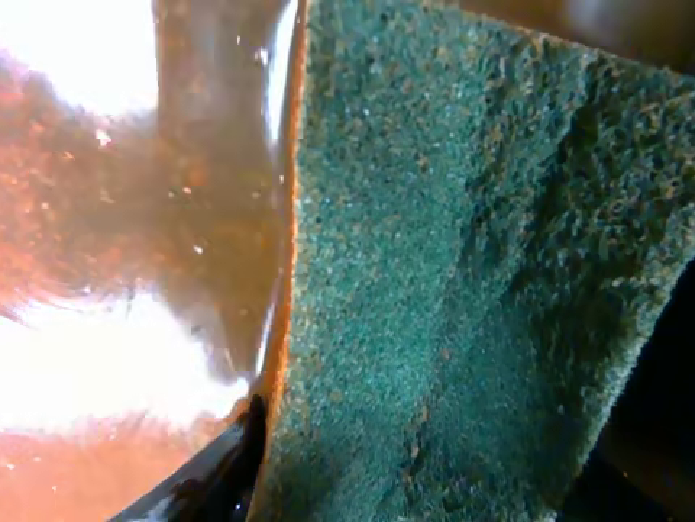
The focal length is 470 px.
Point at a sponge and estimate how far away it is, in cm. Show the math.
Position in the image: (487, 261)
Endpoints: (295, 256), (669, 298)
Apparent span = √((669 − 295)² + (298 − 256)²) = 376 px
True span ≈ 4.9 cm
Depth = focal length × true span / apparent span = 470 × 4.9 / 376 = 6.1 cm
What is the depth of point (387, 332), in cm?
6.9
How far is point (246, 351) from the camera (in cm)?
9.0
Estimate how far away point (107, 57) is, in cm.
6.8
